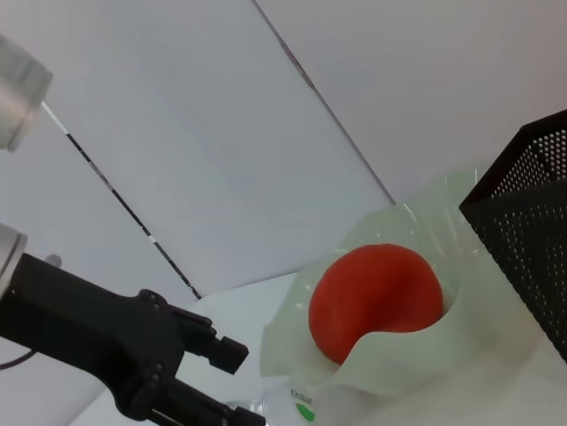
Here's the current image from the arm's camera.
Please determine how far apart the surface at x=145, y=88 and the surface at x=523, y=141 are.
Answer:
They're about 510 mm apart.
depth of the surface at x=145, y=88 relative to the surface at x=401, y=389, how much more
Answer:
Depth difference is 345 mm.
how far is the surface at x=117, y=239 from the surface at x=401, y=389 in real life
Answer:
They're about 575 mm apart.
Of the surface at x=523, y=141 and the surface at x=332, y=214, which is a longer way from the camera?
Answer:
The surface at x=332, y=214 lies farther out.
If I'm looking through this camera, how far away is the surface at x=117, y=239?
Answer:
Looks like 913 mm.
